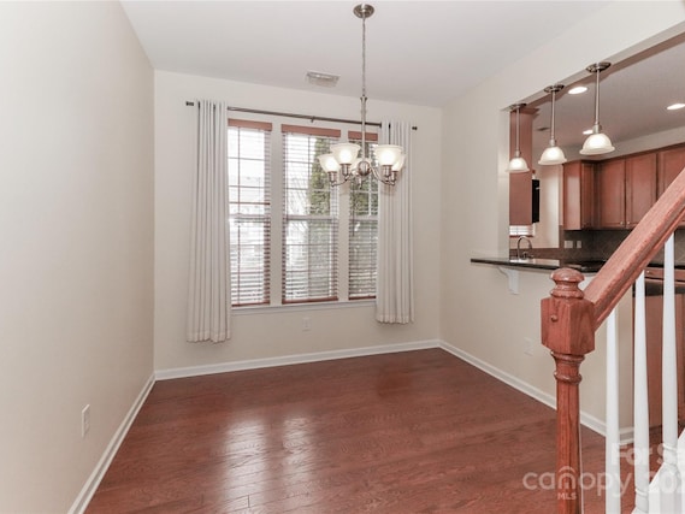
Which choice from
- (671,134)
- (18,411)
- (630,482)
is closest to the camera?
(18,411)

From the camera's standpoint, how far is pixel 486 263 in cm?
331

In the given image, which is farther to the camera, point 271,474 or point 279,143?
point 279,143

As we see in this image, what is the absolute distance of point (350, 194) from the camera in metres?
3.99

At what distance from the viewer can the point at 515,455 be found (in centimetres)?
219

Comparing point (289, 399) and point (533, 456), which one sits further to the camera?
point (289, 399)

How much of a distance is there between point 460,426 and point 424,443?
0.37m

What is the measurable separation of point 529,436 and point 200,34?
3.70 metres

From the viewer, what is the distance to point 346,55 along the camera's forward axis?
10.1ft

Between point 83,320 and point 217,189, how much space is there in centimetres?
181

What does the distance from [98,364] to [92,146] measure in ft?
3.87

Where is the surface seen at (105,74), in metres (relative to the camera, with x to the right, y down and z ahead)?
(-1.38, -1.06, 2.17)

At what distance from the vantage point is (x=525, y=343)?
3145 millimetres

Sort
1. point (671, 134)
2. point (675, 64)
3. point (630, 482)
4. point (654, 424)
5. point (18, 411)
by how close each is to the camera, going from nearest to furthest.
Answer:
point (18, 411) < point (630, 482) < point (654, 424) < point (675, 64) < point (671, 134)

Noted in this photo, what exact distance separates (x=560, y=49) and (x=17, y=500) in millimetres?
3969

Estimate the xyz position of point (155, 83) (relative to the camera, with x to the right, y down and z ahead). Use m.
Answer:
(-1.69, -1.57, 3.38)

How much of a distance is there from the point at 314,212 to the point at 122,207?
1.82 m

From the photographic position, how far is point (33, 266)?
1.43m

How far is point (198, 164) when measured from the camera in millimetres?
3403

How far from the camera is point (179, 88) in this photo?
136 inches

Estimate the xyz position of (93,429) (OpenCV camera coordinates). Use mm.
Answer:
(-1325, 917, 1992)

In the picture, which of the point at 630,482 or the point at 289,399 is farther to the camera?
the point at 289,399

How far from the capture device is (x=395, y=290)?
13.1 ft
